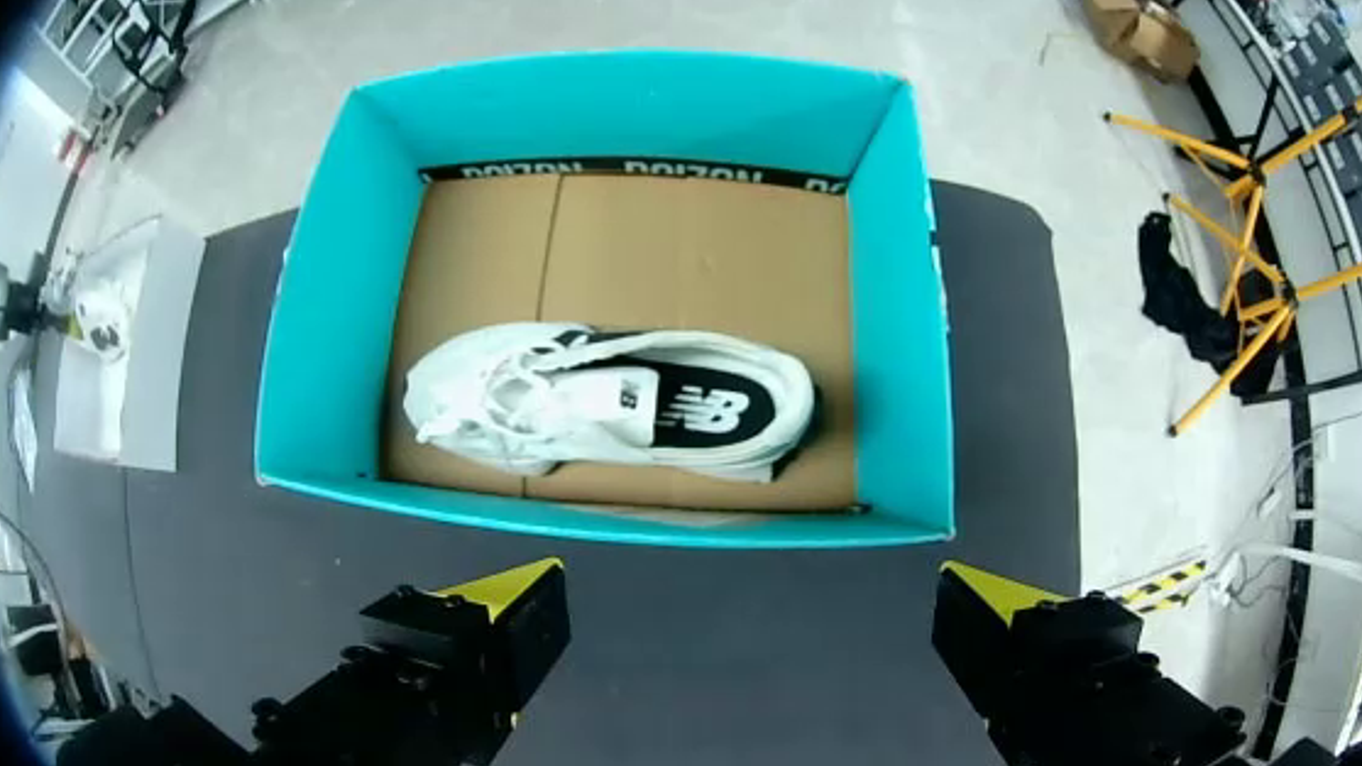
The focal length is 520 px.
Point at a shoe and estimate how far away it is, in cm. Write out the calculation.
Pixel: (524, 397)
Opposite edges: (607, 461), (611, 334)
Apparent size = √((611 − 607)² + (461 − 334)²) = 127 px
True size ≈ 7.8 cm
Depth = focal length × true size ÷ apparent size = 520 × 7.8 ÷ 127 = 31.9 cm
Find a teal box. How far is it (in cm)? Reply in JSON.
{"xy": [830, 128], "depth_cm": 34.4}
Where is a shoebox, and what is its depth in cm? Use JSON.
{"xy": [742, 197], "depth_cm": 41.7}
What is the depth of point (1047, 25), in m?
1.602
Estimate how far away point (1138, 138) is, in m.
1.551
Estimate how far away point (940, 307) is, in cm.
25.9
